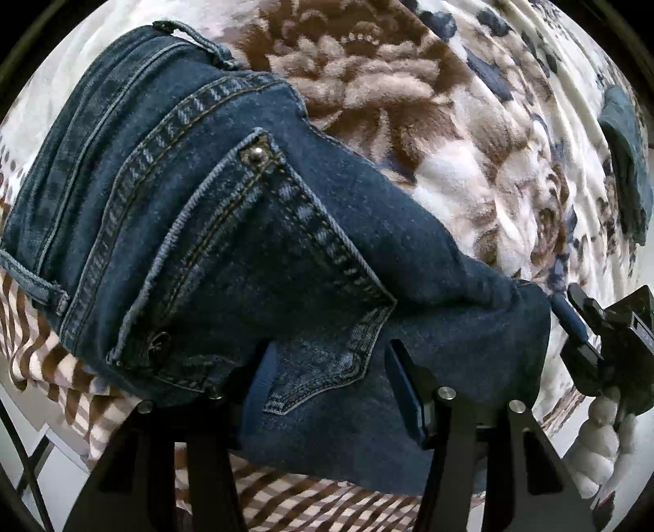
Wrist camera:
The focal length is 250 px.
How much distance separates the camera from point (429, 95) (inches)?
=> ~4.1 in
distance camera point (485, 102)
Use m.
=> ~0.103 m
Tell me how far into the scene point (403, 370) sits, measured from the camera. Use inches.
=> ~3.5 in
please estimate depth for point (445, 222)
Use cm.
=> ~12.0 cm
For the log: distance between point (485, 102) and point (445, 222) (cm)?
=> ~8.9 cm
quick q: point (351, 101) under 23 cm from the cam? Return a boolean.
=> true
